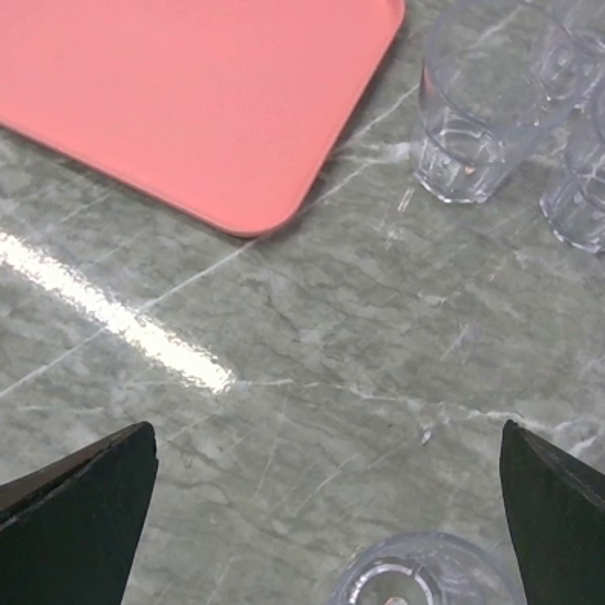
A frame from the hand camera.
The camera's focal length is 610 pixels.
Q1. Tell me the sideways distance I'd have to cover to line up with the tray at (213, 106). Give it in inches. Answer in a sentence.
A1. That's 3.2 in to the left.

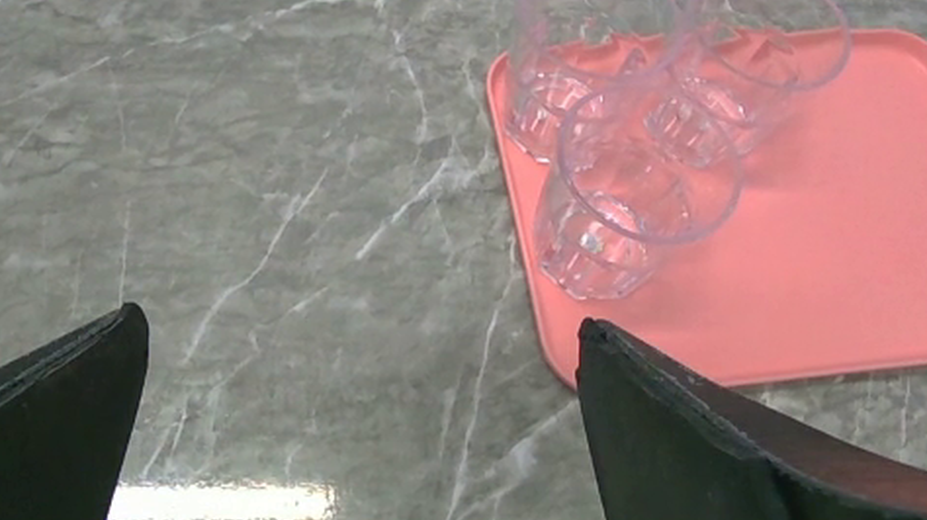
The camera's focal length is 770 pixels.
Q2. Tell me the sideways distance I'd have to cover to line up with the tray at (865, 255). Give it in inches. Answer in a sentence.
A2. That's 10.7 in to the right.

